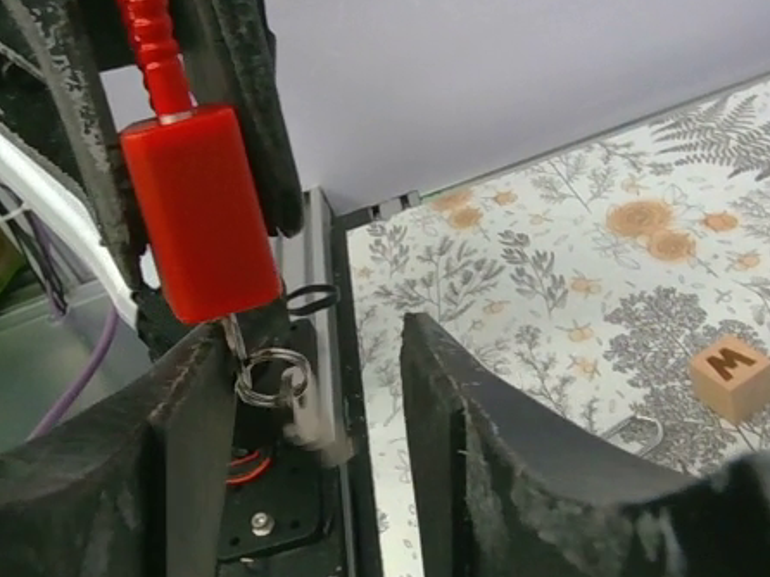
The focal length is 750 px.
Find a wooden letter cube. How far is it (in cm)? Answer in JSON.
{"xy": [734, 375], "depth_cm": 38.6}
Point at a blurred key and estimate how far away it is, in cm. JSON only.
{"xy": [321, 432], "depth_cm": 50.1}
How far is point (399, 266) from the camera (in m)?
0.620
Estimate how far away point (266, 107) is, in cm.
12.3
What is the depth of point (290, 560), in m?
0.436
